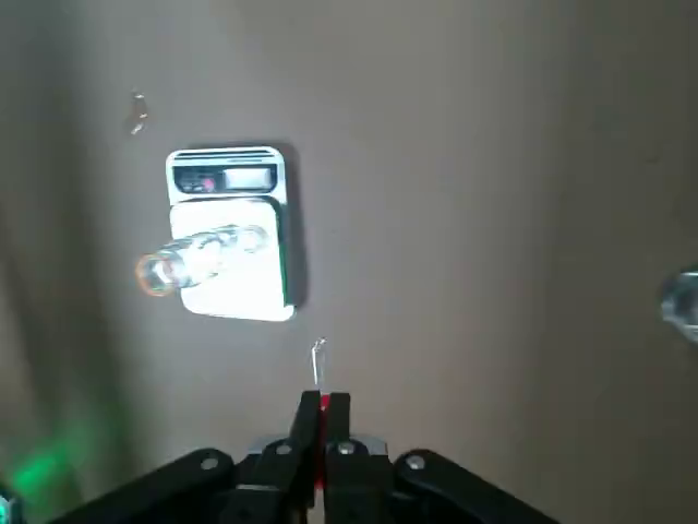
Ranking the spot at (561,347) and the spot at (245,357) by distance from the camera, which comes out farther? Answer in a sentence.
My answer is the spot at (245,357).
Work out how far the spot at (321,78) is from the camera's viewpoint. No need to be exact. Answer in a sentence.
It's 0.45 m away.
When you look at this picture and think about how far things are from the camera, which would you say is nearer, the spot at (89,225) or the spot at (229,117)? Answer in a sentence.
That would be the spot at (229,117).
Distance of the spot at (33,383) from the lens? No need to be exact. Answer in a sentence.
It's roughly 0.68 m from the lens.
